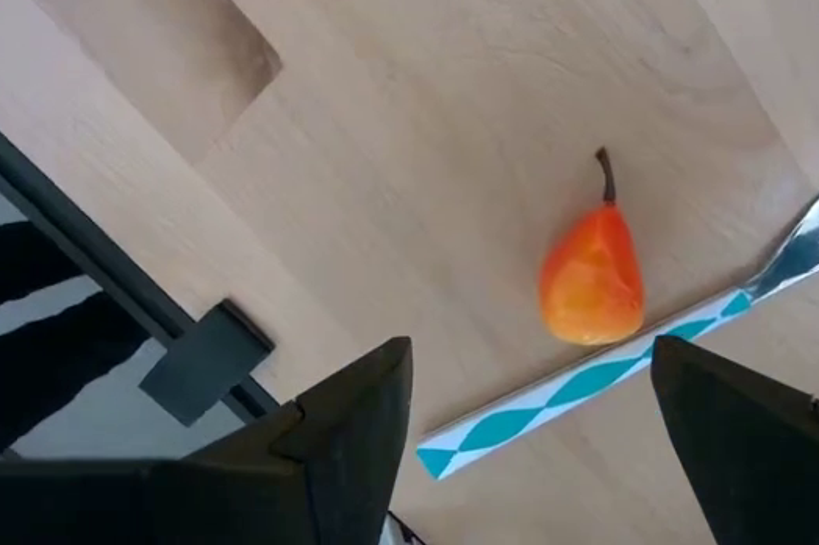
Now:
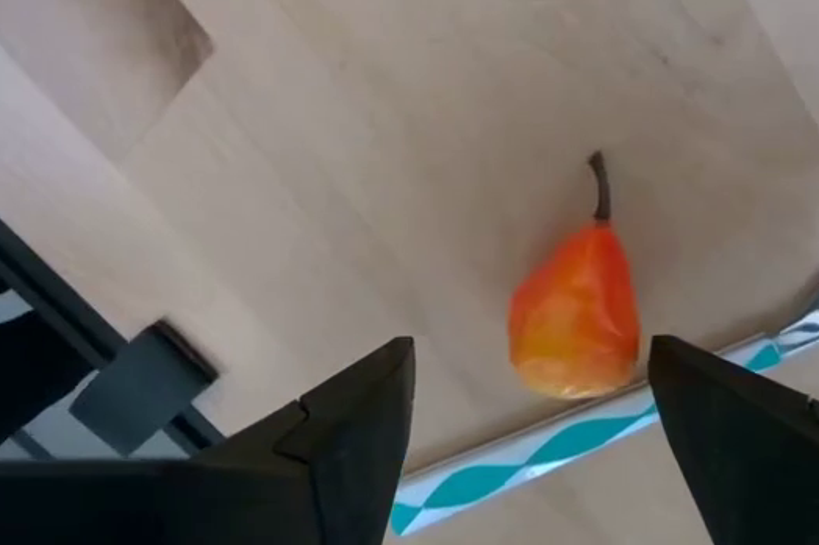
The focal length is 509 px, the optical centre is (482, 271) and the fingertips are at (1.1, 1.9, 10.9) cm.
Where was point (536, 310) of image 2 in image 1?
[559, 276]
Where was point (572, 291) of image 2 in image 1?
[588, 259]
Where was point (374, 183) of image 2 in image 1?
[415, 175]
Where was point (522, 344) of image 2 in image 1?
[548, 303]
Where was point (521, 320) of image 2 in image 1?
[547, 284]
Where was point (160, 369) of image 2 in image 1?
[223, 344]
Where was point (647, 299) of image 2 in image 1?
[647, 260]
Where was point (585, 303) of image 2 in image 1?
[599, 268]
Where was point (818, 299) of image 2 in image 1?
[777, 254]
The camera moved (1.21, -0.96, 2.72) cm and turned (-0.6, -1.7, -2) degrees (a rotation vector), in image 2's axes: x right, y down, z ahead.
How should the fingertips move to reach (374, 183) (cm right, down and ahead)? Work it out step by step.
Same point in image 1: (415, 175)
Lens distortion: small
Without the rotation = (415, 175) rotated by (0.6, 1.7, 2) degrees = (434, 168)
Shift in x = 434 - 374 = 60 px
Pixels from centre = 434 - 482 = -48 px
Depth = (focal length * move right - pixels from centre * move ahead) / shift = (509 * 1.21 - (-48) * 2.72) / 60 = (615.89 - (-130.56)) / 60 = 746.45 / 60 = 12.4 cm
Right of the camera = (x - centre x) * depth / focal length = (374 - 482) * 12.4 / 509 = -2.6 cm
Down from the camera = (y - centre y) * depth / focal length = (183 - 271) * 12.4 / 509 = -2.1 cm
Offset = (right, down, depth) - fingertips = (-2.6, -2.1, 12.4) - (1.1, 1.9, 10.9) = (-3.7, -4.0, 1.5) cm
Is that point where the fingertips would close? no
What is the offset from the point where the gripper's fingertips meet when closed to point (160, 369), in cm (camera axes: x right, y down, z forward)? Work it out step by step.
Same point in image 1: (223, 344)
Lens distortion: small
Without the rotation = (223, 344) rotated by (0.6, 1.7, 2) degrees = (240, 329)
Shift in x = 240 - 160 = 80 px
Pixels from centre = 240 - 482 = -242 px
Depth = (focal length * move right - pixels from centre * move ahead) / shift = (509 * 1.21 - (-242) * 2.72) / 80 = (615.89 - (-658.24)) / 80 = 1274.13 / 80 = 15.9 cm
Right of the camera = (x - centre x) * depth / focal length = (160 - 482) * 15.9 / 509 = -10.1 cm
Down from the camera = (y - centre y) * depth / focal length = (369 - 271) * 15.9 / 509 = 3.1 cm
Offset = (right, down, depth) - fingertips = (-10.1, 3.1, 15.9) - (1.1, 1.9, 10.9) = (-11.2, 1.2, 5.0) cm
Is that point where the fingertips would close? no
